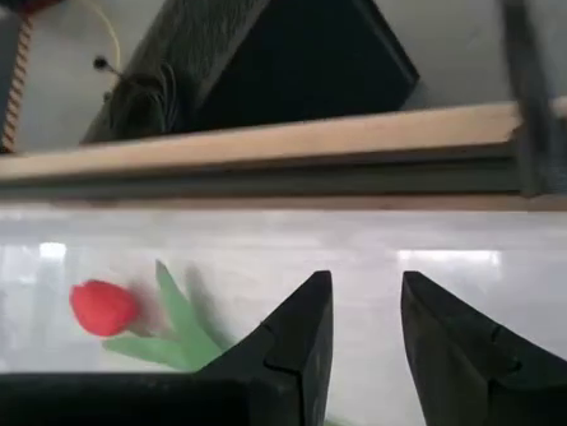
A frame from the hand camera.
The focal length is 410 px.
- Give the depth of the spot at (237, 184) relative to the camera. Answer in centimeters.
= 26.9
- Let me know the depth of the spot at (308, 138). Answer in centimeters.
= 22.6
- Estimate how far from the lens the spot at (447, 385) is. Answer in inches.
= 2.8
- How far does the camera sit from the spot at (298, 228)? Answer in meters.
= 0.240
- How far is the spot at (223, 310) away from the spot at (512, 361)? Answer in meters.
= 0.220
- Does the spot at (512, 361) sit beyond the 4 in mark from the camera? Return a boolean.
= False
